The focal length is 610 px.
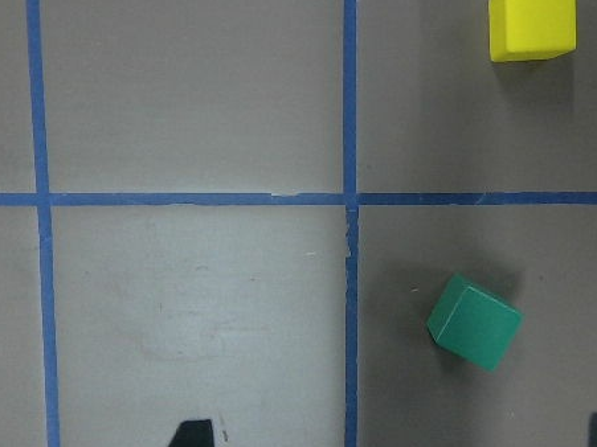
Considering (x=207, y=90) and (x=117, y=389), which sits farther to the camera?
(x=117, y=389)

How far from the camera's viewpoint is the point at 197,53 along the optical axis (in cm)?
47.6

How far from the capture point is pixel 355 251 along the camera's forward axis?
0.489m

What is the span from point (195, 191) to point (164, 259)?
60 millimetres

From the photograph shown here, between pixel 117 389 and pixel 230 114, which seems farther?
pixel 117 389

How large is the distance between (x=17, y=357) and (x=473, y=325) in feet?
1.178

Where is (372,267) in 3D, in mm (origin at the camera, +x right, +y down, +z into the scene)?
(60, 36, 490)

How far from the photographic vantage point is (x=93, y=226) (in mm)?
496

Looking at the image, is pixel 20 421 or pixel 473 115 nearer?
pixel 473 115

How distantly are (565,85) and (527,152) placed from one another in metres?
0.060

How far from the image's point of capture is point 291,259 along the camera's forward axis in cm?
49.2

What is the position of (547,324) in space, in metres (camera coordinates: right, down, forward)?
(0.203, 0.083, 0.490)

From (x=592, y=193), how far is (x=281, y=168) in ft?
0.818

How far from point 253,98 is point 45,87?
15.8cm

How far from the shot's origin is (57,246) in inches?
19.67

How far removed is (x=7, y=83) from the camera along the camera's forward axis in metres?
0.485

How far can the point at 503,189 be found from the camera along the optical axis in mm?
478

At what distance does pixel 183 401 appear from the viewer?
51.1cm

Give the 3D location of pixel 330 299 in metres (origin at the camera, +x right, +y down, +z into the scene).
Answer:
(0.026, 0.061, 0.495)

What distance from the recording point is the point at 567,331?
19.27 inches

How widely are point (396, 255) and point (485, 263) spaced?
0.072 metres
